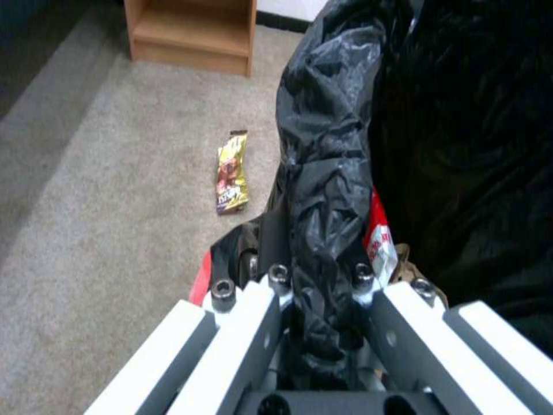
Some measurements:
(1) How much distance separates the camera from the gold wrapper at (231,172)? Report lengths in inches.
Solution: 27 inches
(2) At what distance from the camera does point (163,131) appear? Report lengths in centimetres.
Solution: 74 centimetres
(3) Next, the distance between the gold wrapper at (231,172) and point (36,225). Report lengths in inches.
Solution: 15 inches
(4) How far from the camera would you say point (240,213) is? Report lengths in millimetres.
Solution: 637 millimetres
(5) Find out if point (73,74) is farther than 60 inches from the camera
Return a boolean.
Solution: False
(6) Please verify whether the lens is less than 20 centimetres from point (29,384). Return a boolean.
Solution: False
